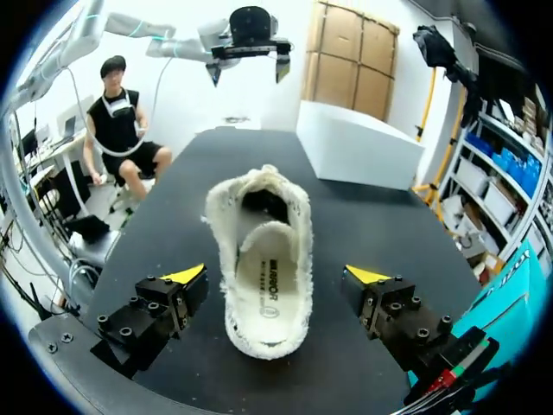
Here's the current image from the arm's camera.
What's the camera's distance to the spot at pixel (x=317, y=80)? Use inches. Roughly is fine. Roughly 45 inches from the viewpoint.
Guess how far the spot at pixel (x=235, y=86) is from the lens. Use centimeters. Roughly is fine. About 125 centimeters from the camera.
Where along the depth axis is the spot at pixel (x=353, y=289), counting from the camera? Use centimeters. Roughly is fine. About 8 centimeters.
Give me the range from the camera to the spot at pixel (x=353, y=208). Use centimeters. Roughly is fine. 33 centimeters.
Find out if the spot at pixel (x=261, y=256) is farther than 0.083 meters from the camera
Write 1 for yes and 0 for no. 1
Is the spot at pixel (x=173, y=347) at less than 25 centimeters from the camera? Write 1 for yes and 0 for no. 1
